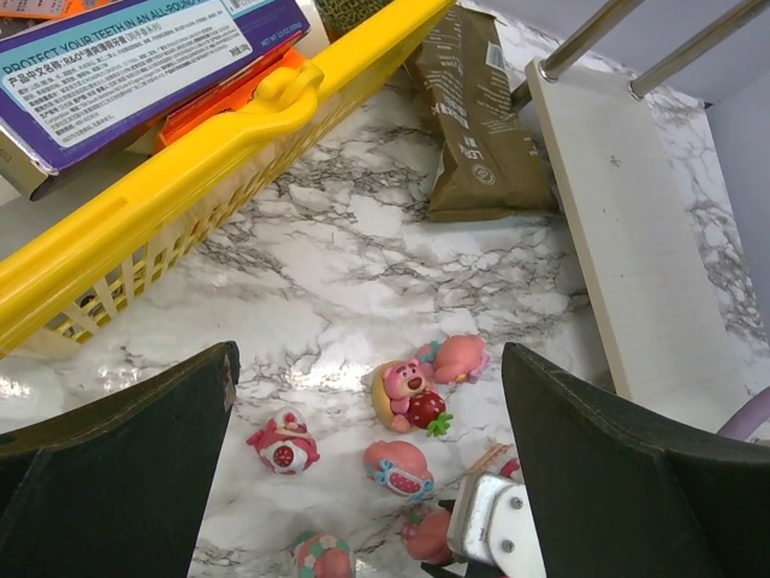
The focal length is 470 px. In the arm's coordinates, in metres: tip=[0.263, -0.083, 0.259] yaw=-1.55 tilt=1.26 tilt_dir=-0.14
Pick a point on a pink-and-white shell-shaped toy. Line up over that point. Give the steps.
Pink-and-white shell-shaped toy: pixel (284, 444)
Where the gripper would land: (239, 418)
Offset right in the picture: about 0.022 m
Offset up in the picture: about -0.020 m
Picture right, in the arm's axes = (cos(yaw), sin(yaw)) = (cos(-1.55), sin(-1.55)) = (0.021, -1.000)
Picture up, in the arm's axes = (-sin(yaw), cos(yaw)) = (1.000, 0.021)
Move = offset right * picture right + offset up * picture up = 0.022 * (0.021, -1.000) + (-0.020) * (1.000, 0.021) = (-0.020, -0.022) m
New position = tip + move = (0.263, -0.083) + (-0.020, -0.022) = (0.243, -0.105) m
Distance to move = sqrt((-0.020)^2 + (-0.022)^2) = 0.030 m
Lined up already (within 0.02 m)? 0.030 >= 0.02, so no
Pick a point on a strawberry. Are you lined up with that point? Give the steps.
Strawberry: pixel (426, 414)
Where the gripper would land: (239, 418)
Offset right in the picture: about 0.134 m
Offset up in the picture: about 0.004 m
Picture right, in the arm's axes = (cos(yaw), sin(yaw)) = (cos(-1.55), sin(-1.55)) = (0.021, -1.000)
Picture up, in the arm's axes = (-sin(yaw), cos(yaw)) = (1.000, 0.021)
Move = offset right * picture right + offset up * picture up = 0.134 * (0.021, -1.000) + 0.004 * (1.000, 0.021) = (0.007, -0.134) m
New position = tip + move = (0.263, -0.083) + (0.007, -0.134) = (0.270, -0.217) m
Distance to move = sqrt(0.007^2 + (-0.134)^2) = 0.134 m
Lined up (within 0.02 m)? 0.134 >= 0.02, so no
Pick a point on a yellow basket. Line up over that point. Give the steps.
Yellow basket: pixel (67, 283)
Where the gripper would land: (239, 418)
Offset right in the picture: about -0.086 m
Offset up in the picture: about 0.014 m
Picture right, in the arm's axes = (cos(yaw), sin(yaw)) = (cos(-1.55), sin(-1.55)) = (0.021, -1.000)
Picture up, in the arm's axes = (-sin(yaw), cos(yaw)) = (1.000, 0.021)
Move = offset right * picture right + offset up * picture up = -0.086 * (0.021, -1.000) + 0.014 * (1.000, 0.021) = (0.012, 0.086) m
New position = tip + move = (0.263, -0.083) + (0.012, 0.086) = (0.275, 0.003) m
Distance to move = sqrt(0.012^2 + 0.086^2) = 0.087 m
Lined up already (within 0.02 m)? 0.087 >= 0.02, so no
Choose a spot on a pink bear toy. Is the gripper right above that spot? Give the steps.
Pink bear toy: pixel (458, 360)
Where the gripper would land: (239, 418)
Offset right in the picture: about 0.164 m
Offset up in the picture: about 0.050 m
Picture right, in the arm's axes = (cos(yaw), sin(yaw)) = (cos(-1.55), sin(-1.55)) = (0.021, -1.000)
Picture up, in the arm's axes = (-sin(yaw), cos(yaw)) = (1.000, 0.021)
Move = offset right * picture right + offset up * picture up = 0.164 * (0.021, -1.000) + 0.050 * (1.000, 0.021) = (0.053, -0.163) m
New position = tip + move = (0.263, -0.083) + (0.053, -0.163) = (0.316, -0.246) m
Distance to move = sqrt(0.053^2 + (-0.163)^2) = 0.171 m
Lined up (within 0.02 m)? 0.171 >= 0.02, so no
